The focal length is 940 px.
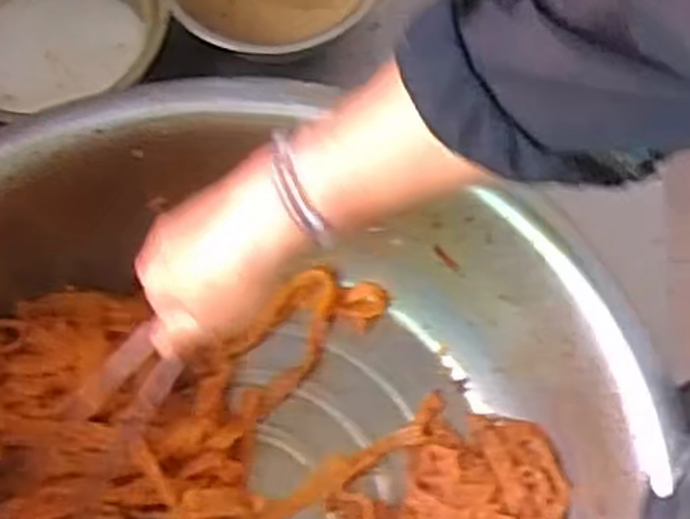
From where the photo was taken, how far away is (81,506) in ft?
2.049

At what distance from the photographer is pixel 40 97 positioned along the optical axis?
0.782m

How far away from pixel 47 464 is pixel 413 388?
0.265 m

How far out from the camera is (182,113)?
24.34 inches

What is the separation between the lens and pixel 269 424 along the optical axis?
2.321ft

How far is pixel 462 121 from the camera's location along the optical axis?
15.64 inches

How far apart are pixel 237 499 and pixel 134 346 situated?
17.5cm

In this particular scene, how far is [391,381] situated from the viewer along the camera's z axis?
0.726 meters

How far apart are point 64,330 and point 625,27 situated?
0.452 meters

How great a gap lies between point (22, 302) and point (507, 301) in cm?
34.9

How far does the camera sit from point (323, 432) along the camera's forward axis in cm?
71.2

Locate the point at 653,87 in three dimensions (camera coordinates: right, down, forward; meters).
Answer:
(0.116, -0.064, 0.347)

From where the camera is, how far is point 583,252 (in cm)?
59.4

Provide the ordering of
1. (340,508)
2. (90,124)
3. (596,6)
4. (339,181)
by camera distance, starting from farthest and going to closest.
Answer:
1. (340,508)
2. (90,124)
3. (339,181)
4. (596,6)

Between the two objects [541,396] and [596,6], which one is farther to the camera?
[541,396]

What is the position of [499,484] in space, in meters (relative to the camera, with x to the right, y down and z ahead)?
(0.108, 0.158, 0.659)

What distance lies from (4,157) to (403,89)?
0.981 feet

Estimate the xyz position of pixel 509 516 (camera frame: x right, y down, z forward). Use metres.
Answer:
(0.112, 0.175, 0.640)

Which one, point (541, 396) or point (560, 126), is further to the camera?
point (541, 396)

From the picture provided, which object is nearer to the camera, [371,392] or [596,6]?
[596,6]

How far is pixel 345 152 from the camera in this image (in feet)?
1.435

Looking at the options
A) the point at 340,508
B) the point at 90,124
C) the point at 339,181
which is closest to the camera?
the point at 339,181

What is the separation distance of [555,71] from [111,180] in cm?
36.7
